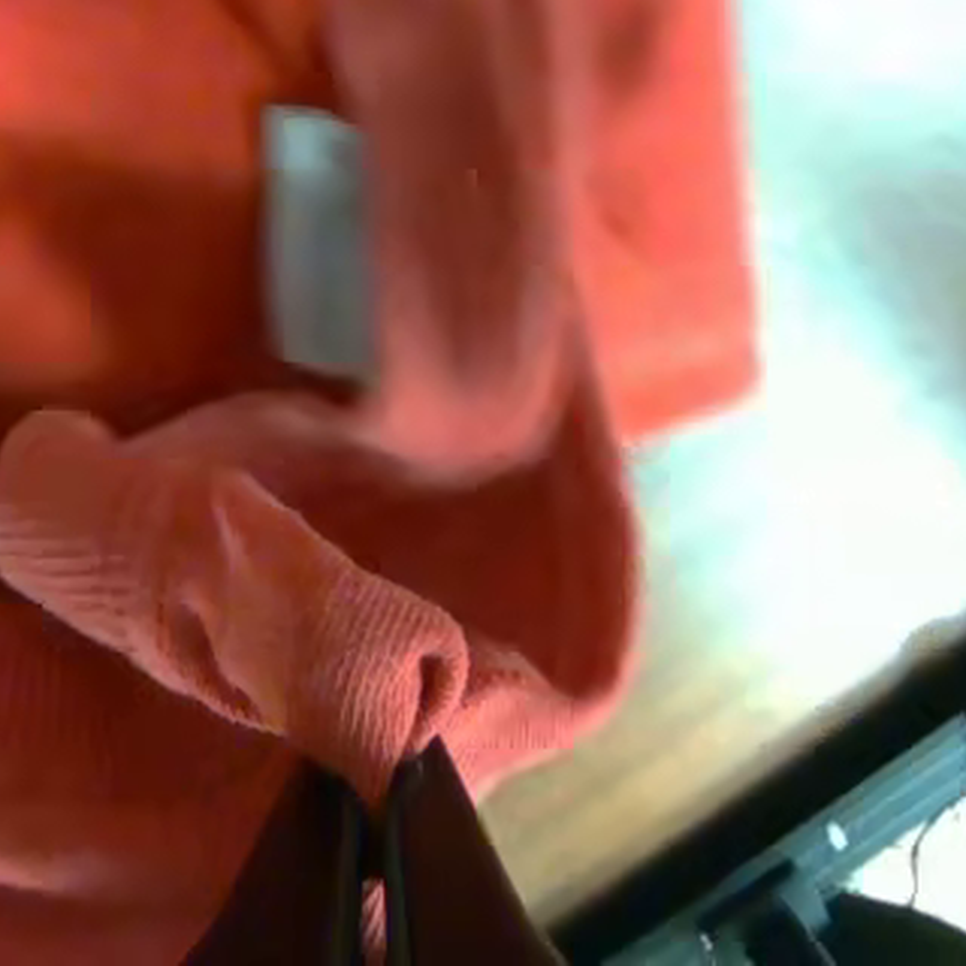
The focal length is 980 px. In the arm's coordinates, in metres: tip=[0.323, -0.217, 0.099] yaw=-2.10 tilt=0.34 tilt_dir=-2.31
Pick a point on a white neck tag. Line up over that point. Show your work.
White neck tag: pixel (315, 236)
Spot straight below the gripper: (210, 379)
Offset right in the image ≈ 0.018 m
Offset up in the image ≈ 0.025 m
Image right, in the arm's axes = (cos(yaw), sin(yaw)) = (cos(-2.10), sin(-2.10)) = (-0.505, -0.863)
Image up, in the arm's axes = (-sin(yaw), cos(yaw)) = (0.863, -0.505)
Move = offset right · image right + offset up · image up = 0.018 · (-0.505, -0.863) + 0.025 · (0.863, -0.505) = (0.012, -0.028) m
Goal = tip + move = (0.323, -0.217) + (0.012, -0.028) = (0.335, -0.245) m
Length of the move = √(0.012² + (-0.028)²) = 0.030 m
Lined up to begin with (within 0.02 m)? 0.030 ≥ 0.02, so no
